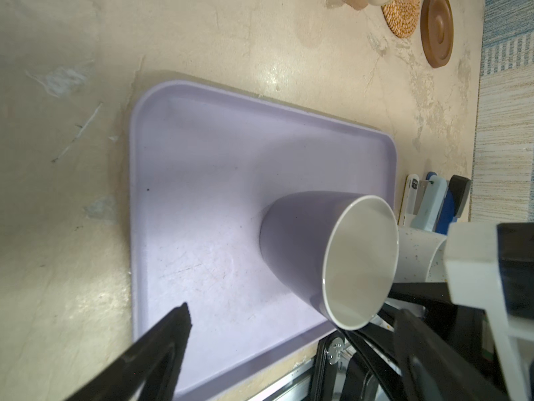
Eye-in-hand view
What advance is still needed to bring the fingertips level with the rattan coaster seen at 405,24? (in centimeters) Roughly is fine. The rattan coaster seen at 405,24 is 32 cm ahead.
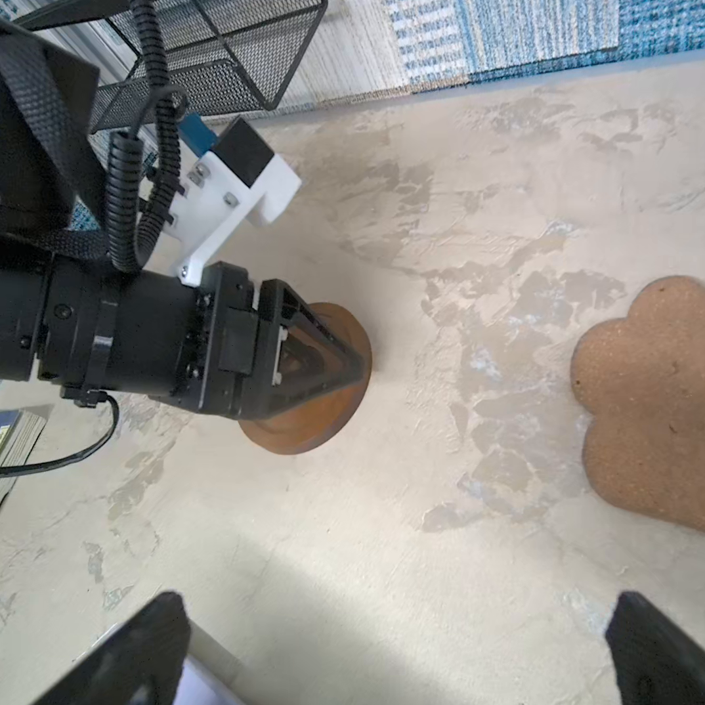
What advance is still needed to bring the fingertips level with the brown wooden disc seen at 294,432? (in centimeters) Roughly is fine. The brown wooden disc seen at 294,432 is 19 cm ahead.
